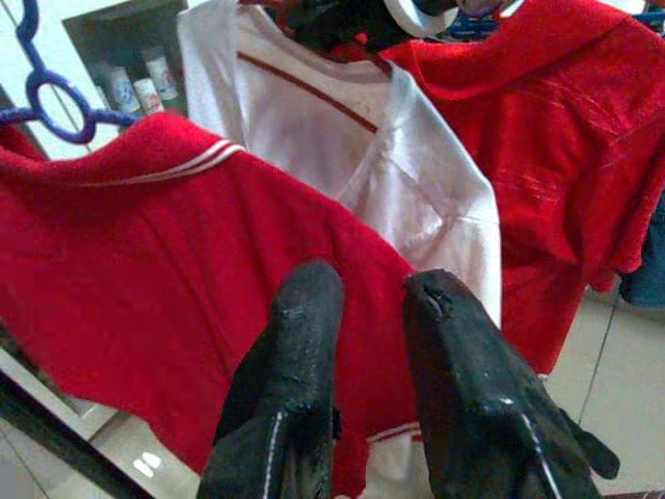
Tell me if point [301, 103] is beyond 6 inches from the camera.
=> yes
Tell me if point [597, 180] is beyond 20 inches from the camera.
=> no
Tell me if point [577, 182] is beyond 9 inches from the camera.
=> yes
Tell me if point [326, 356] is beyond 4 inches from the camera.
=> no
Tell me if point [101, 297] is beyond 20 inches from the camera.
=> no
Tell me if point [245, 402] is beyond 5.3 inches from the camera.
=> no
